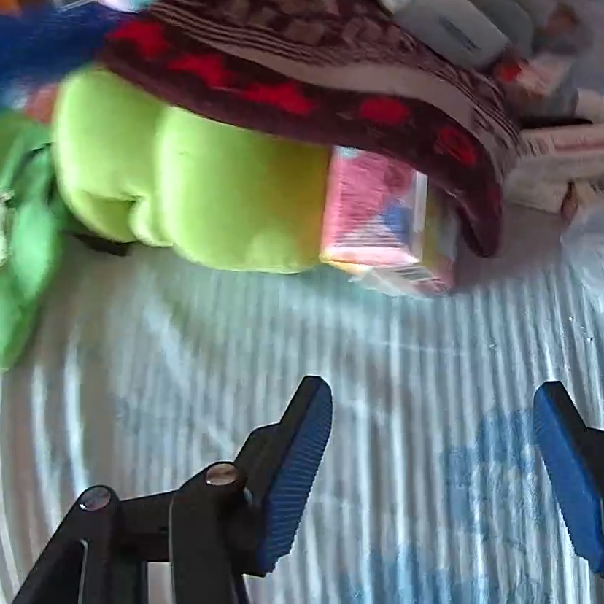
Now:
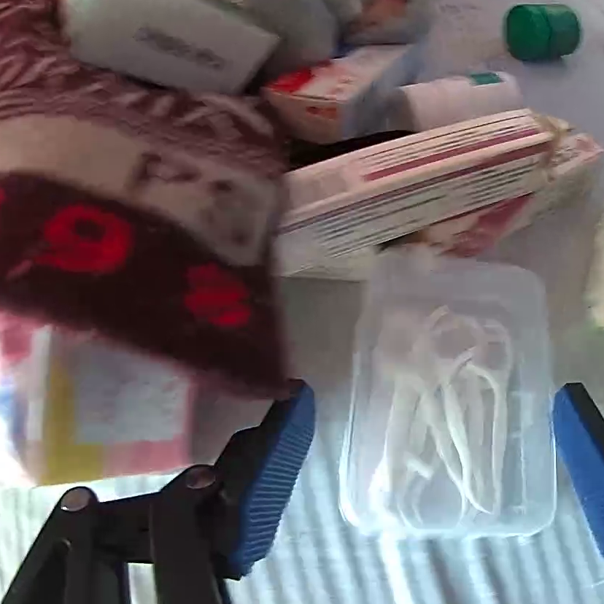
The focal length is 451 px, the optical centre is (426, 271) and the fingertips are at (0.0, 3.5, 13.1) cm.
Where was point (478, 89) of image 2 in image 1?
out of view
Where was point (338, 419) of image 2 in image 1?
[526, 281]
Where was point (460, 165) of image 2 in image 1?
out of view
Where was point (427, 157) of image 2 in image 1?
[591, 143]
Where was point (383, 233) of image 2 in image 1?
[555, 182]
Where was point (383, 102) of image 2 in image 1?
[564, 99]
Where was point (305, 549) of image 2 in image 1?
[500, 353]
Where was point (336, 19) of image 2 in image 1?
[534, 29]
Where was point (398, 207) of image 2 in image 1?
[567, 169]
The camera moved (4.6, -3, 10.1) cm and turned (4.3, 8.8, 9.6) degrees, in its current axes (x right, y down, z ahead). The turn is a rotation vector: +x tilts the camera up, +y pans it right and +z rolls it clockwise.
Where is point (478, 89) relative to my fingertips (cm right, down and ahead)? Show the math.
Match in image 1: out of view, so can't triangulate
Estimated depth ≈ 19.9 cm
Right of the camera ≈ 2.5 cm
Down from the camera ≈ -8.6 cm
From the fingertips = (right, down, depth) - fingertips = (2.5, -8.6, 19.9) - (0.0, 3.5, 13.1) = (2.5, -12.1, 6.8) cm
Would closing now pinch that exact spot? no
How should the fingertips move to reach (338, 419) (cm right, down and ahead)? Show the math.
Match in image 1: (526, 281)
Lens distortion: small
Corrected for the turn = (526, 281) rotated by (-4.3, -8.8, -9.6) degrees = (459, 303)
Disparity in x = 459 - 338 = 121 px
Pixels from centre = 459 - 426 = 33 px
Depth = (focal length * move right - pixels from centre * move ahead) / disparity = (451 * 4.6 - 33 * 10.1) / 121 = (2074.6 - 333.3) / 121 = 1741.3 / 121 = 14.4 cm
Right of the camera ≈ -3.0 cm
Down from the camera ≈ 5.0 cm
From the fingertips = (right, down, depth) - fingertips = (-3.0, 5.0, 14.4) - (0.0, 3.5, 13.1) = (-3.0, 1.5, 1.3) cm
Would closing now pinch that exact spot? no
